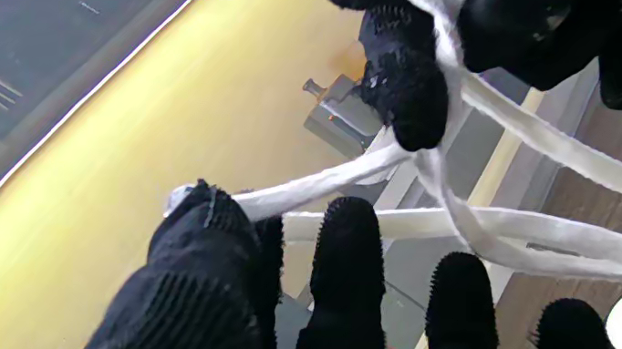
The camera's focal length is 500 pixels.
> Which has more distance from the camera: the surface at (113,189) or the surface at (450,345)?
The surface at (113,189).
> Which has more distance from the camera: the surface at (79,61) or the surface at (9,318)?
The surface at (79,61).
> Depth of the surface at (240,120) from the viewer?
About 63.5 cm.
